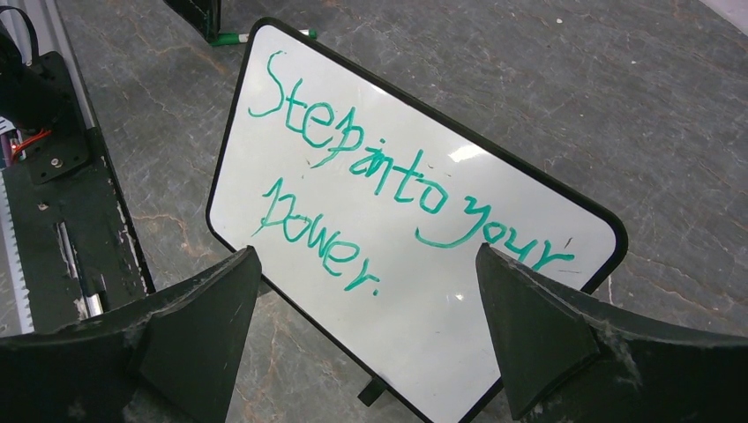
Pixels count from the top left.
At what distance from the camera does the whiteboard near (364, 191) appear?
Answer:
~0.28 metres
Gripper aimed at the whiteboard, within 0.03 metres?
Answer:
no
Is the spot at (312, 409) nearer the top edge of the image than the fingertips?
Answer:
no
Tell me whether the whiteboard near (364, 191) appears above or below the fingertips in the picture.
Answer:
above
